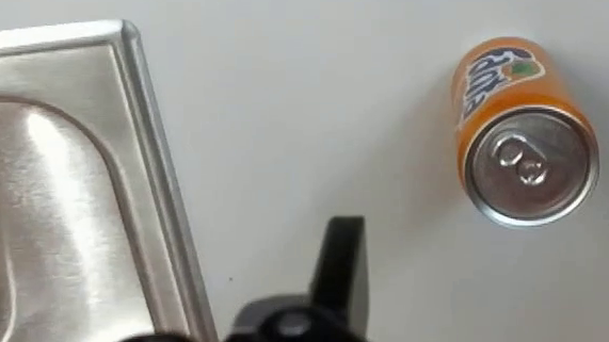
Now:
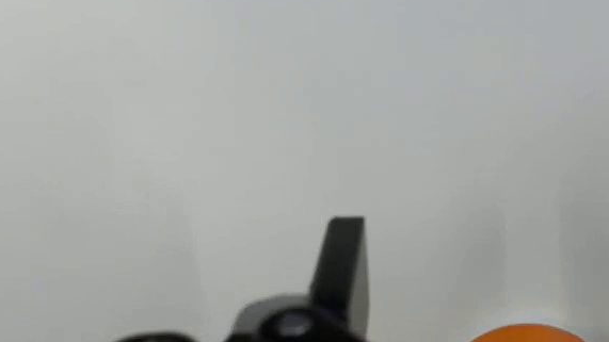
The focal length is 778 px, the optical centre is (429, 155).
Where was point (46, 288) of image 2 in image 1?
[201, 18]
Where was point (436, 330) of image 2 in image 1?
[451, 39]
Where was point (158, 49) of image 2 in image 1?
out of view
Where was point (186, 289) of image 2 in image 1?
[290, 16]
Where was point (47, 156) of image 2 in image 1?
out of view
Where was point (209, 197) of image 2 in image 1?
out of view
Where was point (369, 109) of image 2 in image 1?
out of view
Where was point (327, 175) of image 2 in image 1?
out of view
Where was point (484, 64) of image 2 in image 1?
out of view
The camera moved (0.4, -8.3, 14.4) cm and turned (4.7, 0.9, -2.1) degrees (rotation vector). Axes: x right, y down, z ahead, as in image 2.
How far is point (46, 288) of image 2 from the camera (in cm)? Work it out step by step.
In image 1: (201, 18)
Lens distortion: small
With the camera's turn undone = (201, 18) rotated by (-4.7, -0.9, 2.1) degrees = (194, 74)
Disparity in y = 74 − 288 = -214 px
Pixels from centre = 74 − 155 = -81 px
Depth = (focal length × move down − pixels from centre × move ahead) ÷ disparity = (778 × (-8.3) − (-81) × 14.4) ÷ (-214) = (-6457.4 − (-1166.4)) ÷ (-214) = -5291 ÷ (-214) = 24.7 cm
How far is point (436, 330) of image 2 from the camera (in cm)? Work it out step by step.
In image 1: (451, 39)
Lens distortion: small
With the camera's turn undone = (451, 39) rotated by (-4.7, -0.9, 2.1) degrees = (442, 104)
Disparity in y = 104 − 330 = -226 px
Pixels from centre = 104 − 155 = -51 px
Depth = (focal length × move down − pixels from centre × move ahead) ÷ disparity = (778 × (-8.3) − (-51) × 14.4) ÷ (-226) = (-6457.4 − (-734.4)) ÷ (-226) = -5723 ÷ (-226) = 25.3 cm
